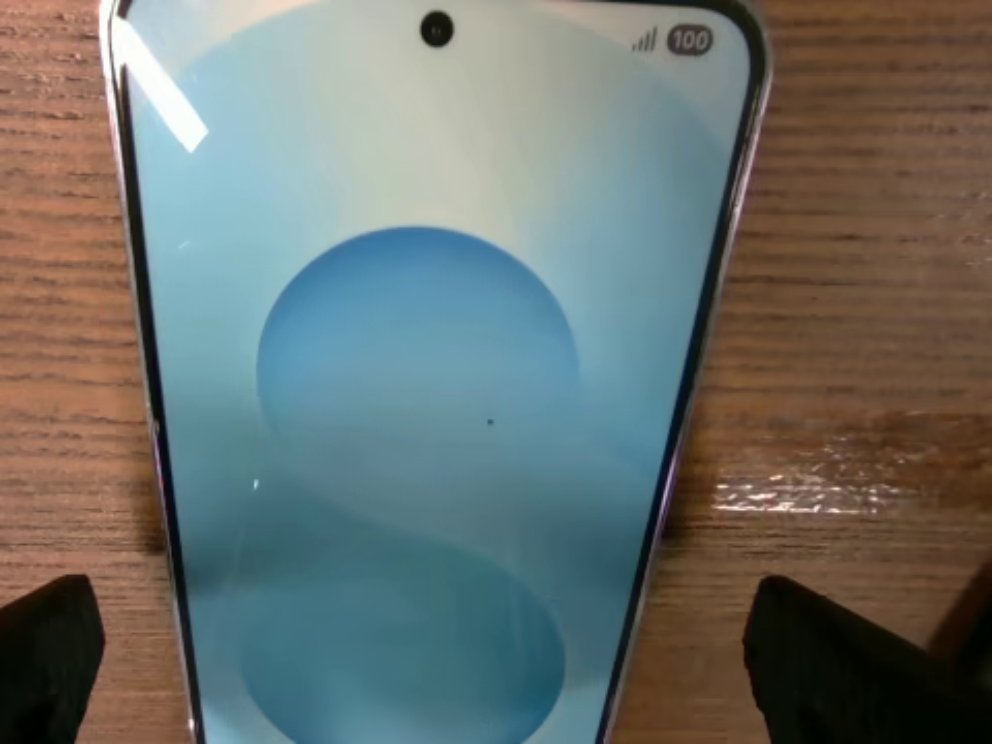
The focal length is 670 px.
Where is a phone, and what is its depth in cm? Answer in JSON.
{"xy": [432, 174], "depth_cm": 7.8}
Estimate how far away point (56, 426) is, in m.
0.098
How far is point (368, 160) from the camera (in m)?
0.078
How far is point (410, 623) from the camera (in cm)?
10.6
